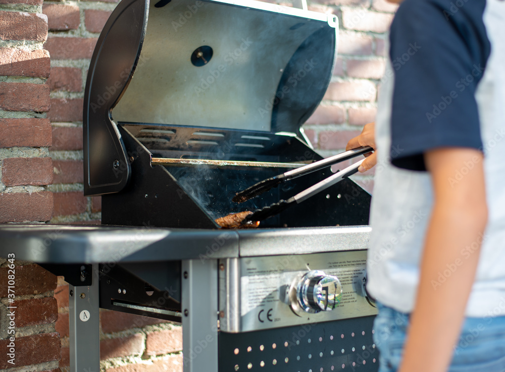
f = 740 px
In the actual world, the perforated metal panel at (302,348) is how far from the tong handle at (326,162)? 1.1 ft
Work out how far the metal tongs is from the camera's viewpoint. 4.4 ft
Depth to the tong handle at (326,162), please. 4.4 ft
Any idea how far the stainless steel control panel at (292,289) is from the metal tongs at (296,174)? 0.9 ft
